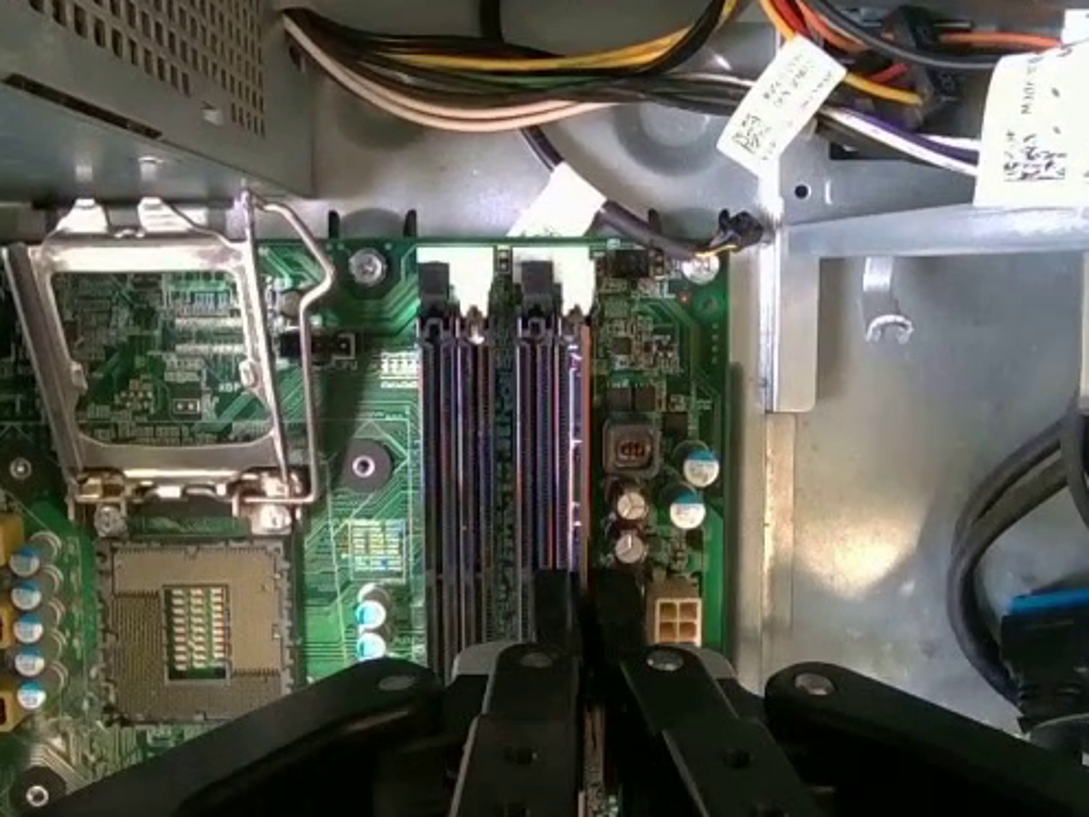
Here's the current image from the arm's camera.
<question>Let me know whether the open processor socket exceeds 0.7in in width.
a: Yes
b: No</question>
<answer>a</answer>
<question>Checking: how far is the open processor socket located at column 185, row 623 from the ram located at column 572, row 461?
a: 2.0in
b: 7.1in
c: 3.7in</question>
<answer>c</answer>
